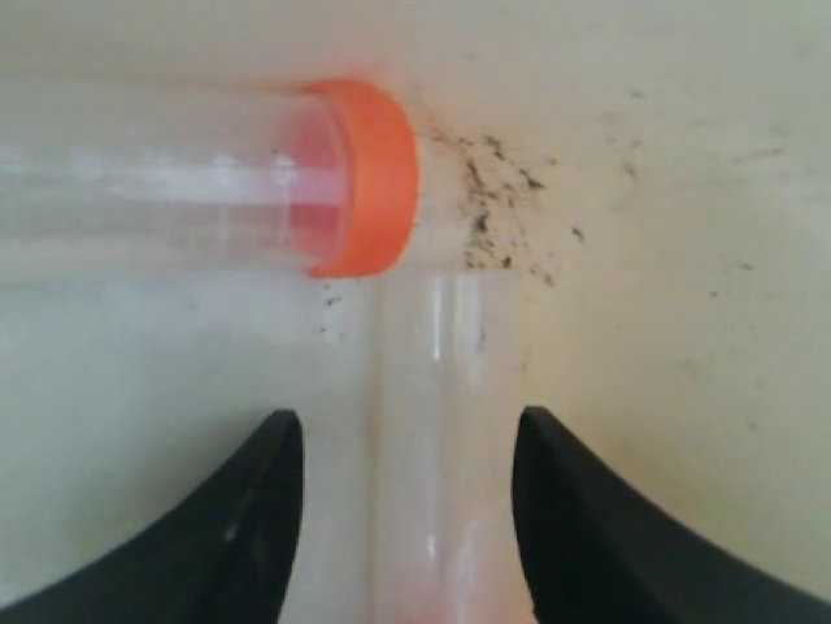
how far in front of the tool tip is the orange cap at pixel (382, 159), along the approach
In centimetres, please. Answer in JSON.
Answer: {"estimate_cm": 0.6}
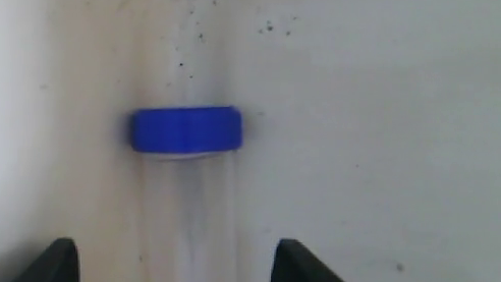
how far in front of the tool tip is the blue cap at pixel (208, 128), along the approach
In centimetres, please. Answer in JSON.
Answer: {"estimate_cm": 2.5}
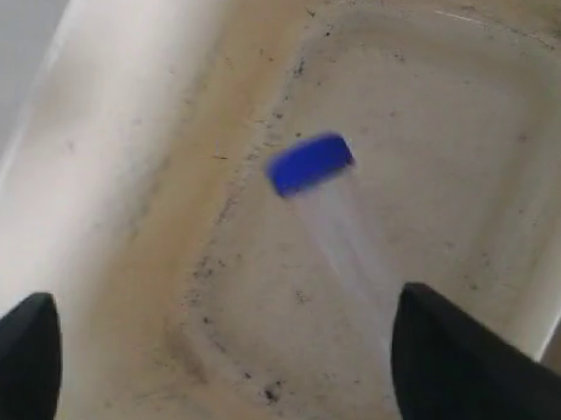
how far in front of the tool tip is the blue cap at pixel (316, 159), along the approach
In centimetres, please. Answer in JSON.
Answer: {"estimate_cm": 19.4}
